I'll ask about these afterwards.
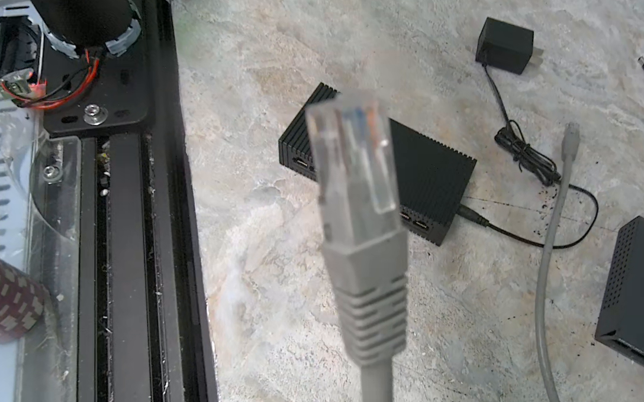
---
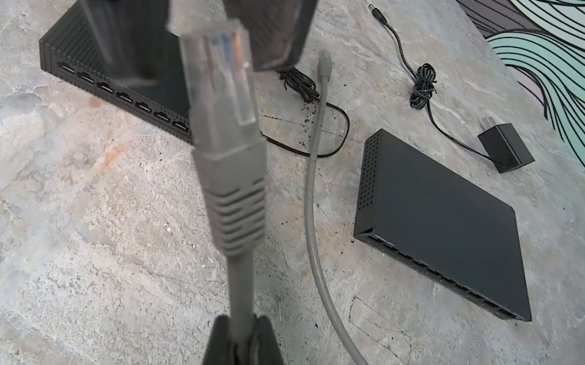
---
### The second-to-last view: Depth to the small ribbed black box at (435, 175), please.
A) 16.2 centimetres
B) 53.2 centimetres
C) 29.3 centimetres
C

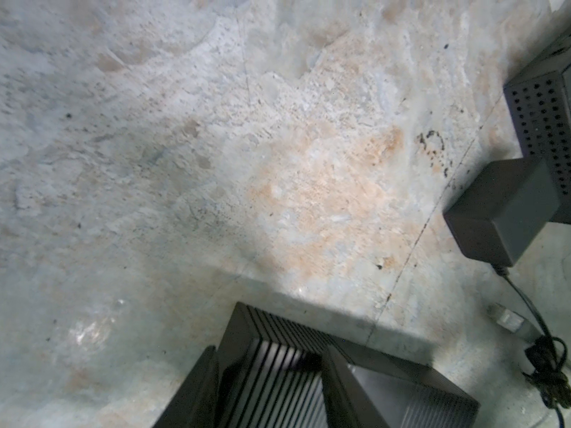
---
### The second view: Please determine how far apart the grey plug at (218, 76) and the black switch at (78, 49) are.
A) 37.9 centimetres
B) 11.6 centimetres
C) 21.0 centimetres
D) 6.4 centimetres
C

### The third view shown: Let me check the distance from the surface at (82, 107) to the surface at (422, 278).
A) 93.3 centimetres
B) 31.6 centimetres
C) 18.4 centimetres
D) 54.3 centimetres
C

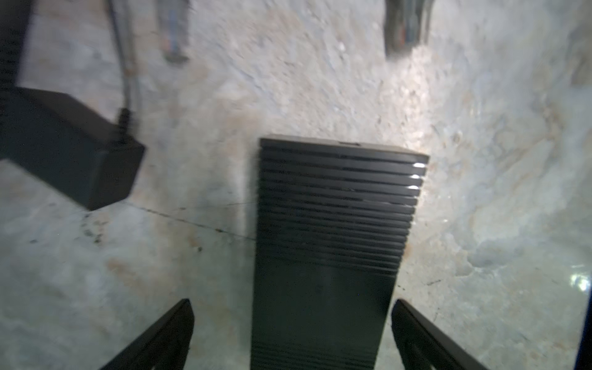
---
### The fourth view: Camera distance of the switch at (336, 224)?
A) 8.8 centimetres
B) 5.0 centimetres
A

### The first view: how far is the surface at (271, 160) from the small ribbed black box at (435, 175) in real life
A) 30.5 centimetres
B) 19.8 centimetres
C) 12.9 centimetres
C

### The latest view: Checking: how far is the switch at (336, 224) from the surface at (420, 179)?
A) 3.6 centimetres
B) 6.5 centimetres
A

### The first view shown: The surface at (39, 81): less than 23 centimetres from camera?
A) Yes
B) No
B

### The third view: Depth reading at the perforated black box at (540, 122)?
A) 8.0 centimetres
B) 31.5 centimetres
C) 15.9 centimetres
C

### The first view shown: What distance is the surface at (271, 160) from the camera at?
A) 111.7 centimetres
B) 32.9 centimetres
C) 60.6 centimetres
B

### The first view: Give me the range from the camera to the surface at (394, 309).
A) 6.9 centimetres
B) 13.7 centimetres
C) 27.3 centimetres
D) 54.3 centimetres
A

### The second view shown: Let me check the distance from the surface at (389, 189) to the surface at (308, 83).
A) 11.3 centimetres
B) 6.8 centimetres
A

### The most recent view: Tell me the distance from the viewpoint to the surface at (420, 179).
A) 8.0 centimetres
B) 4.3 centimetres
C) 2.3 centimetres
A

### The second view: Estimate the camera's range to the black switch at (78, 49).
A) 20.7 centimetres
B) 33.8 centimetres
A

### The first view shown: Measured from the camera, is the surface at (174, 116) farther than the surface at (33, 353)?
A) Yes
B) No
A

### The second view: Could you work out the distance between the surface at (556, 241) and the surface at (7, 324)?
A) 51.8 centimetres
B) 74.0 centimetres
A

